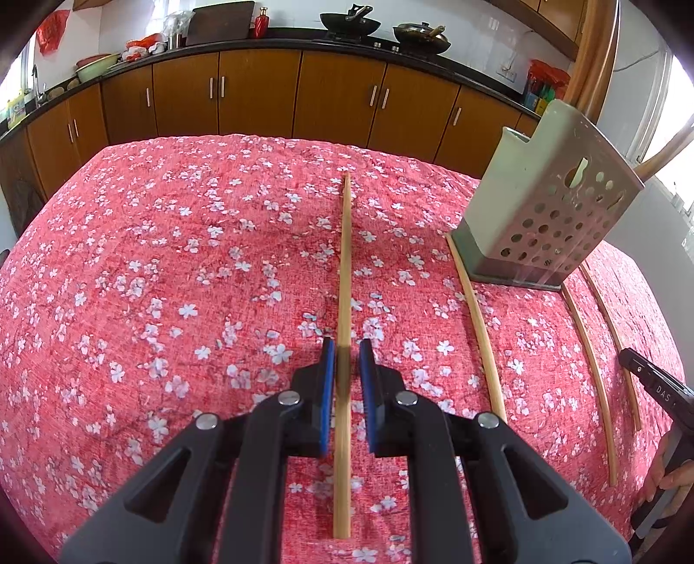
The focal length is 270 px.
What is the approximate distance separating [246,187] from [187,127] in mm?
1331

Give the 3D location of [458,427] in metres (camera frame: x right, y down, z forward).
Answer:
(0.035, 0.045, 0.069)

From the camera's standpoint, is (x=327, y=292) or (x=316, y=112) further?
(x=316, y=112)

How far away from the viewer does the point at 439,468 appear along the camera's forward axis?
0.160 ft

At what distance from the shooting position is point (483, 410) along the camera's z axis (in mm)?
125

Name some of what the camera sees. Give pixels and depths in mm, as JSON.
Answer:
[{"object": "chopstick", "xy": [345, 260], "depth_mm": 170}, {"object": "red cloth", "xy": [174, 260], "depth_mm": 149}, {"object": "holder", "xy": [542, 208], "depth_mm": 136}]

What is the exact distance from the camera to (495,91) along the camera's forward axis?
963 millimetres

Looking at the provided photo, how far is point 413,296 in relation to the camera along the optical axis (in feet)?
0.55

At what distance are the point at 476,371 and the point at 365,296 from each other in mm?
83

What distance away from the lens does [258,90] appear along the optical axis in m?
0.96

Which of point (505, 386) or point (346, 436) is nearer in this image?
point (346, 436)

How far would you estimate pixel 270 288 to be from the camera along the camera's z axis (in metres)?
0.15

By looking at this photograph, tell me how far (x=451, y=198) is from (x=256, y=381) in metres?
0.26

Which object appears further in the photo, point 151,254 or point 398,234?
point 398,234

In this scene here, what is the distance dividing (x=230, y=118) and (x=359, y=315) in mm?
1367

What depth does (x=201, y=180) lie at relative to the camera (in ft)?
0.68

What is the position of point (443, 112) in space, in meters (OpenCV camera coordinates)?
(0.500, -0.875, 1.093)

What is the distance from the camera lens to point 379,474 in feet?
0.32
